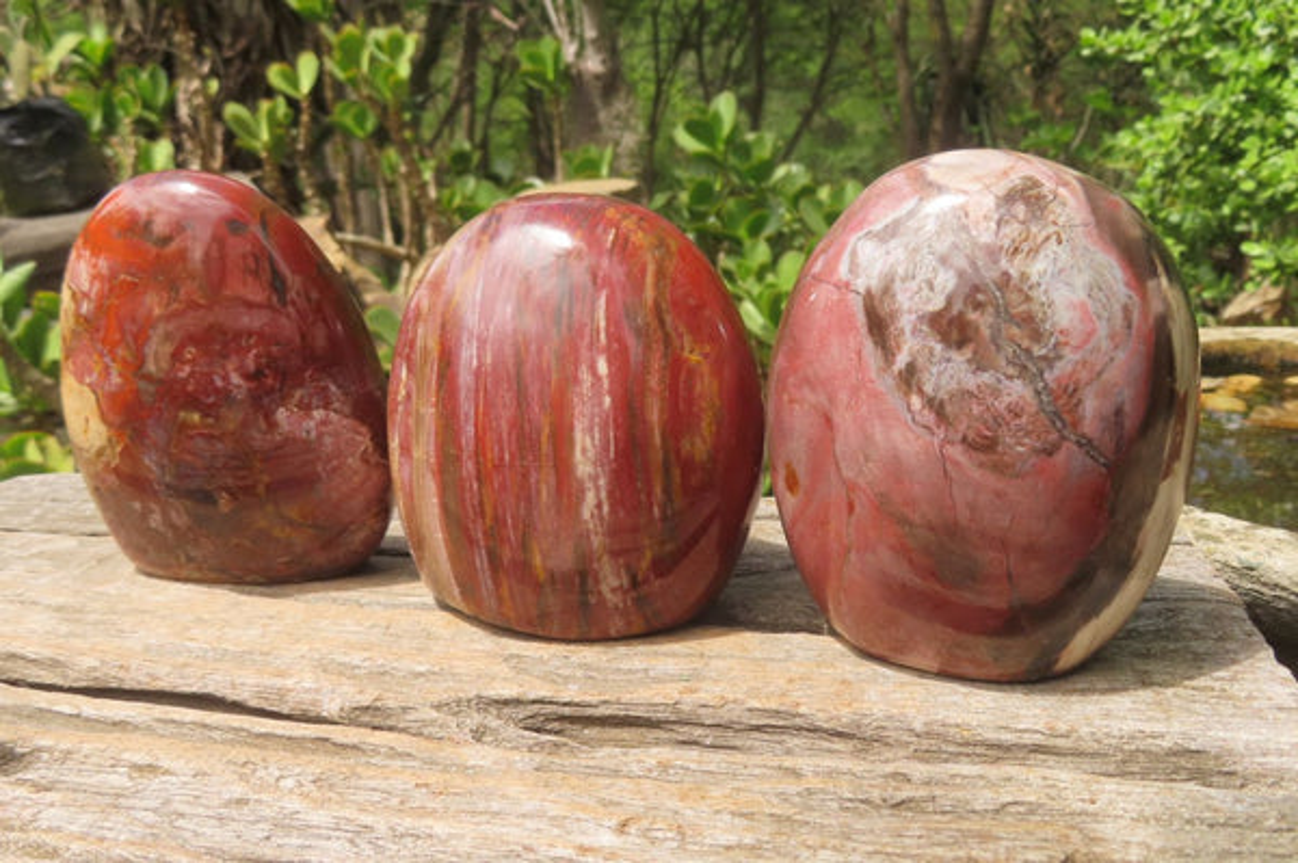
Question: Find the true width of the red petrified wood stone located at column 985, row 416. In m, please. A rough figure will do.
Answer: roughly 0.10 metres

